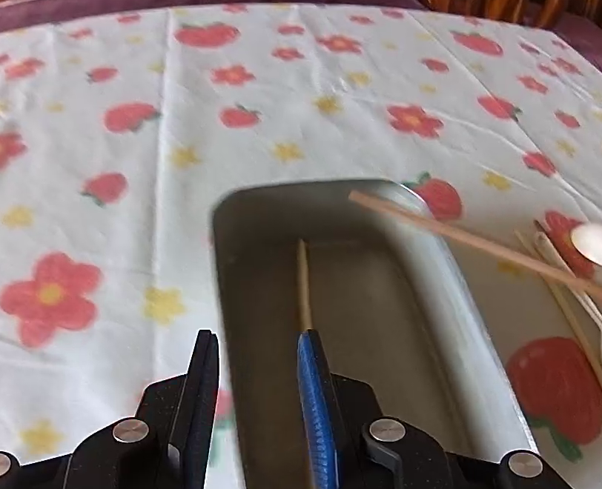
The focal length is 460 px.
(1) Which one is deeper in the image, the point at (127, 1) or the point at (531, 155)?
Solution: Looks like the point at (127, 1).
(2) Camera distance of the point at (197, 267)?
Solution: Approximately 27.6 cm.
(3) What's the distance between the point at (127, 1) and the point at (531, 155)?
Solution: Roughly 90.3 cm in a straight line.
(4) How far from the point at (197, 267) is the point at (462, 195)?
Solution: 21.2 cm
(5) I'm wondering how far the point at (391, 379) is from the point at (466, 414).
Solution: Just about 4.6 cm.
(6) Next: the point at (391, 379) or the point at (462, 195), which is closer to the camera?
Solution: The point at (391, 379), by the look of it.
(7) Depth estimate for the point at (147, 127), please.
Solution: Around 36.9 cm.
